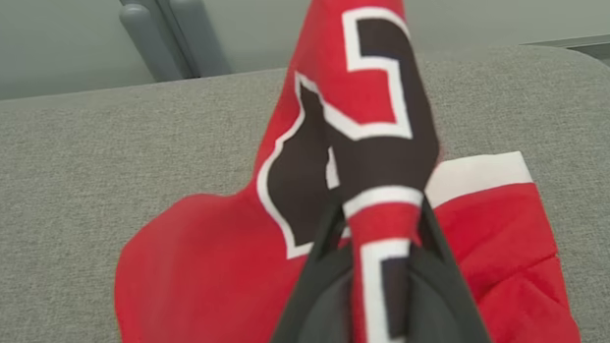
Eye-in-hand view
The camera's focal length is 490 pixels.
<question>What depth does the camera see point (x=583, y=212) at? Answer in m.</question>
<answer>0.283</answer>
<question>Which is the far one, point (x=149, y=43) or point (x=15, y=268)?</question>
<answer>point (x=149, y=43)</answer>
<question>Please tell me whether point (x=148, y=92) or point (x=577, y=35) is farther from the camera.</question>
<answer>point (x=577, y=35)</answer>
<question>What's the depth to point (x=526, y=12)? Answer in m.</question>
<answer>0.637</answer>
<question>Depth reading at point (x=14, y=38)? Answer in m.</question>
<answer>0.622</answer>
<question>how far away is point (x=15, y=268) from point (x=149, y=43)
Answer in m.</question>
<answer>0.404</answer>
